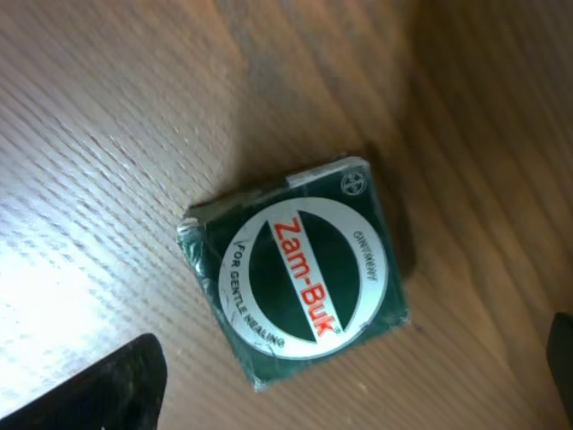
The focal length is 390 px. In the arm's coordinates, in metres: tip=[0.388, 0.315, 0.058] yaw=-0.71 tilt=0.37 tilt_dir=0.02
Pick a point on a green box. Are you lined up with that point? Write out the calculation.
Green box: pixel (288, 248)
Spot straight below the gripper: (316, 305)
Gap right in the picture ≈ -0.008 m
Gap up in the picture ≈ 0.020 m
Picture right, in the arm's axes = (cos(yaw), sin(yaw)) = (cos(-0.71), sin(-0.71)) = (0.758, -0.652)
Picture up, in the arm's axes = (-sin(yaw), cos(yaw)) = (0.652, 0.758)
Move = gap right × picture right + gap up × picture up = -0.008 × (0.758, -0.652) + 0.020 × (0.652, 0.758) = (0.007, 0.020) m
Goal = tip + move = (0.388, 0.315) + (0.007, 0.020) = (0.395, 0.335) m
Length of the move = √(0.007² + 0.020²) = 0.021 m
Lined up (within 0.02 m)? 0.021 ≥ 0.02, so no
